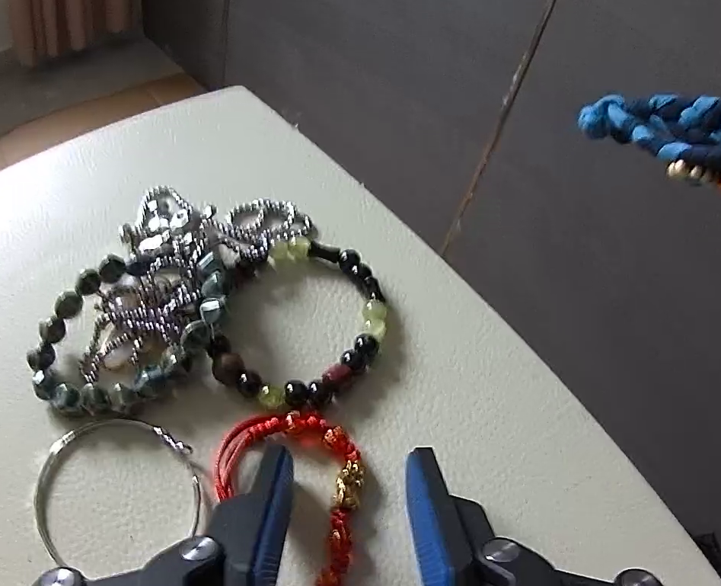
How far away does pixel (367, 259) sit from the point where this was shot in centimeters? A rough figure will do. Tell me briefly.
The camera sees pixel (367, 259) at a depth of 18 centimetres.
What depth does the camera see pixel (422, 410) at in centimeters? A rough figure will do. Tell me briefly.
In camera coordinates, pixel (422, 410) has a depth of 14 centimetres.
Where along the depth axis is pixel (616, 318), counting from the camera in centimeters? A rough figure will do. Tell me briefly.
The distance from the camera to pixel (616, 318) is 48 centimetres.
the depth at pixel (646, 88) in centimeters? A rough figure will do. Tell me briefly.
The depth of pixel (646, 88) is 36 centimetres.
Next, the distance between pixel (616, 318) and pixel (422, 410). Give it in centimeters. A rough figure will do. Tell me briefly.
The distance separating pixel (616, 318) and pixel (422, 410) is roughly 44 centimetres.
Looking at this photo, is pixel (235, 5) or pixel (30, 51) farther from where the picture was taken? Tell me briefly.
As for pixel (235, 5) and pixel (30, 51), the farther away is pixel (30, 51).
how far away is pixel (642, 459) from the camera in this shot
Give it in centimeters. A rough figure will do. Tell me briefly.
Seen from the camera, pixel (642, 459) lies at a depth of 50 centimetres.
